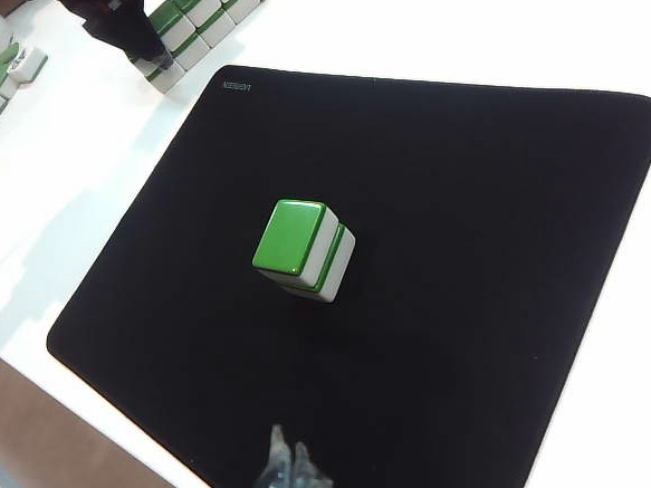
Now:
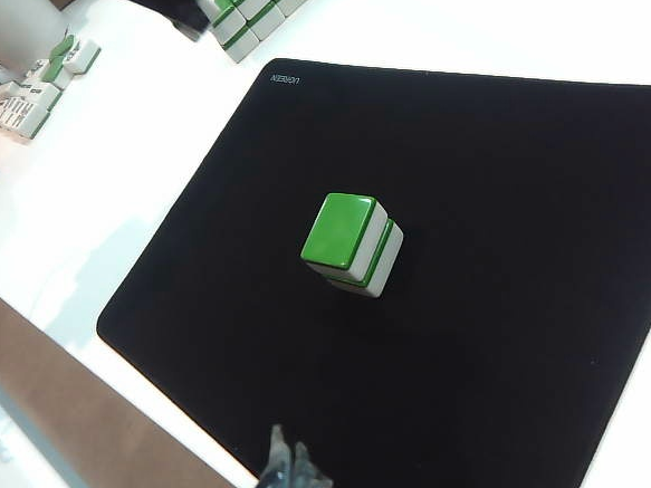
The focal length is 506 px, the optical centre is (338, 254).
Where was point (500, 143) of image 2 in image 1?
[445, 147]
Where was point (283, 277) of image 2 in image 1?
[238, 286]
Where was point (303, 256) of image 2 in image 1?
[255, 263]
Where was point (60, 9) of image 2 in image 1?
[4, 16]
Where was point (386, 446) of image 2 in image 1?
[344, 449]
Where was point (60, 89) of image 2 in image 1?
[6, 99]
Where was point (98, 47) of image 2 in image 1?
[45, 55]
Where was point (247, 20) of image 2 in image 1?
[196, 27]
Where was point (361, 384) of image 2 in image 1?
[318, 390]
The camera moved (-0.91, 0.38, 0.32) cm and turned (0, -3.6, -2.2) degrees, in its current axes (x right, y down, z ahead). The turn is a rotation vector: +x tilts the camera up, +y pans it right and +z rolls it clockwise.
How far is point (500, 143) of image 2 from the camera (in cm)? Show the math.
Same point in image 1: (445, 147)
Lens distortion: small
Corrected for the turn = (445, 147) rotated by (0, 3.6, 2.2) degrees = (483, 150)
Shift in x = 483 - 500 = -17 px
Pixels from centre = 483 - 338 = 145 px
Depth = (focal length · move right - pixels from centre · move ahead) / shift = (506 · (-0.91) - 145 · 0.32) / (-17) = (-460.46 - 46.4) / (-17) = -506.86 / (-17) = 29.8 cm
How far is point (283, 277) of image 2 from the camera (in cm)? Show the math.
Same point in image 1: (238, 286)
Lens distortion: small
Corrected for the turn = (238, 286) rotated by (0, 3.6, 2.2) degrees = (270, 282)
Shift in x = 270 - 283 = -13 px
Pixels from centre = 270 - 338 = -68 px
Depth = (focal length · move right - pixels from centre · move ahead) / shift = (506 · (-0.91) - (-68) · 0.32) / (-13) = (-460.46 - (-21.76)) / (-13) = -438.7 / (-13) = 33.7 cm
